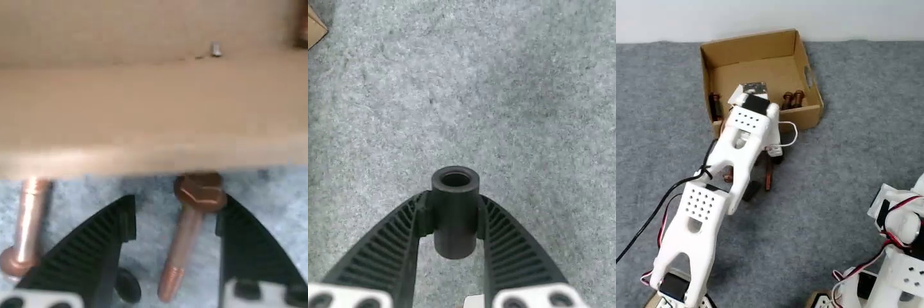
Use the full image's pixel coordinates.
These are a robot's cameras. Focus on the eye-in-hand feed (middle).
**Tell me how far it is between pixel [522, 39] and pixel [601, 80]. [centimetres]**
Just about 8.1 centimetres.

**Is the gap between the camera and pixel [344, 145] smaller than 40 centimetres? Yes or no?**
yes

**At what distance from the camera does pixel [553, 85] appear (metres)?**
Depth: 0.263 metres.

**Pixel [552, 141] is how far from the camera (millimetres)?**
It's 260 millimetres away.

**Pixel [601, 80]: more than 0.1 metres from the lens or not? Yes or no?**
yes

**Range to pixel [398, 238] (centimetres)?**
10.1 centimetres from the camera.

